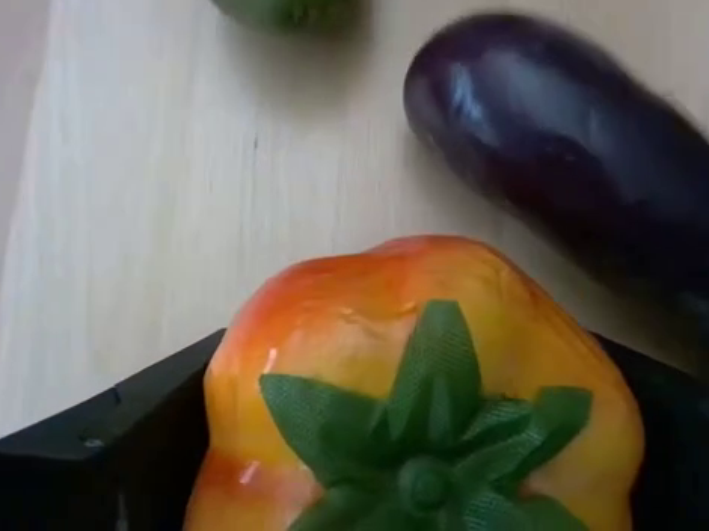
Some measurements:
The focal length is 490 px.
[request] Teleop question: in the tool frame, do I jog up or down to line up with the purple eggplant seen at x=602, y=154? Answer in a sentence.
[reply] In the gripper's own frame, pointing straight at the purple eggplant seen at x=602, y=154 requires the gripper to move up.
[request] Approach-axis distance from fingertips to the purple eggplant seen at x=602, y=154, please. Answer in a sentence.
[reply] Along the gripper's pointing direction, the purple eggplant seen at x=602, y=154 lies ahead of the fingertips by 0.009 metres.
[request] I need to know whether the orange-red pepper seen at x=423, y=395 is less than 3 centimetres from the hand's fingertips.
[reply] no
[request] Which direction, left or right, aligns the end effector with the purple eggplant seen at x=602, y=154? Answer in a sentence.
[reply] In the photo, the purple eggplant seen at x=602, y=154 is found to the right of the gripper.
